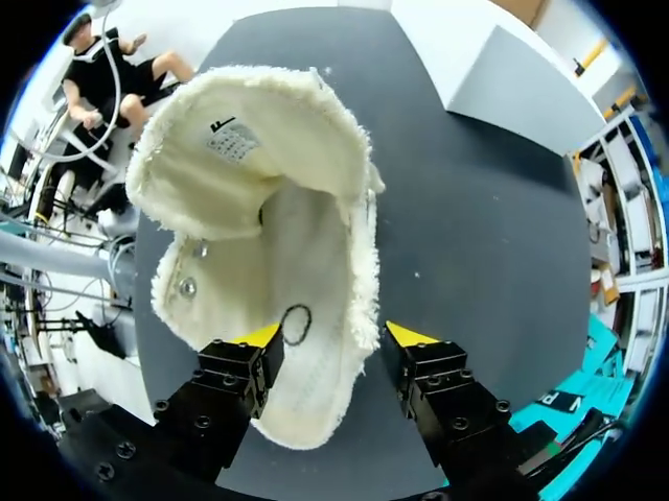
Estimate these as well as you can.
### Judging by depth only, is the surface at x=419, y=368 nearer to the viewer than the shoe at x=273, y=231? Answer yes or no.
Yes.

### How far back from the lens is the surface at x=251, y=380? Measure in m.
It's roughly 0.067 meters from the lens.

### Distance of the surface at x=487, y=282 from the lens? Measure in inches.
6.9 inches from the camera.

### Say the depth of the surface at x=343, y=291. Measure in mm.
162 millimeters, roughly.

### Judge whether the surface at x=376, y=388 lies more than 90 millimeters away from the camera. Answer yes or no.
Yes.

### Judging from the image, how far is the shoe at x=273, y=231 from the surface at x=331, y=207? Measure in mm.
It comes to 50 millimeters.

